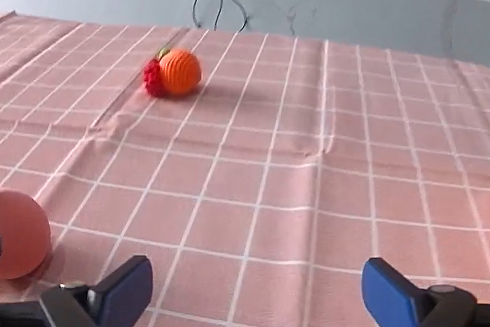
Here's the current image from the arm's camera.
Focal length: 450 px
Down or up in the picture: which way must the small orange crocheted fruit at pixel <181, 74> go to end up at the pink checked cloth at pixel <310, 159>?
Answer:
down
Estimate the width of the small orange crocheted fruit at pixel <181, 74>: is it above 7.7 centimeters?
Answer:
No.
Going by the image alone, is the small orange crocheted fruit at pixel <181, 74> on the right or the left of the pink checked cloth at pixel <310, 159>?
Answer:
left
